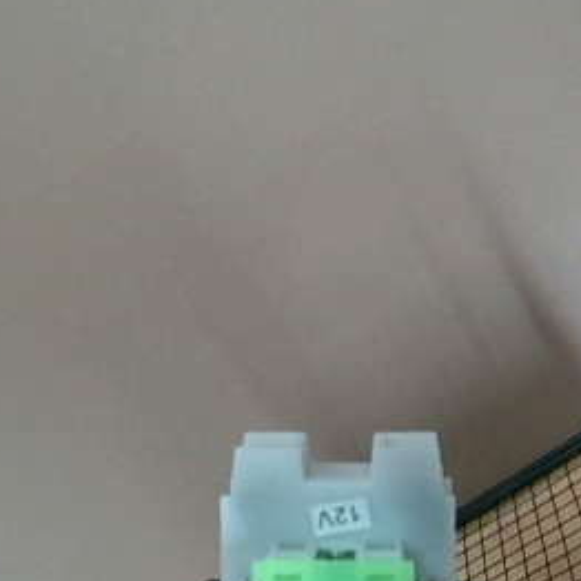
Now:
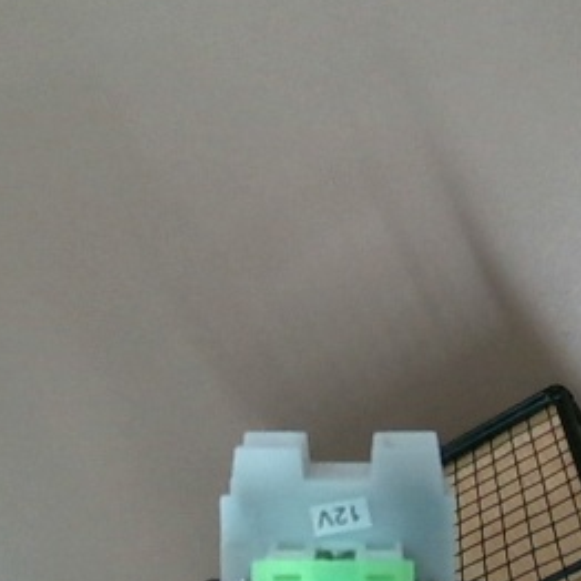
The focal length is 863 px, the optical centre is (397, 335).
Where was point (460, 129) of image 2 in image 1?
[502, 180]
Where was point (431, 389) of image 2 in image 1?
[486, 429]
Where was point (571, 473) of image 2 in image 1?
out of view
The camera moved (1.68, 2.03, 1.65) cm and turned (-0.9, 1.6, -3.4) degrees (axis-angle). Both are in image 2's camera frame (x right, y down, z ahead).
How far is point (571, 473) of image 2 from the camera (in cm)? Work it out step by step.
In image 1: out of view, so can't triangulate
Depth ≈ 45.2 cm
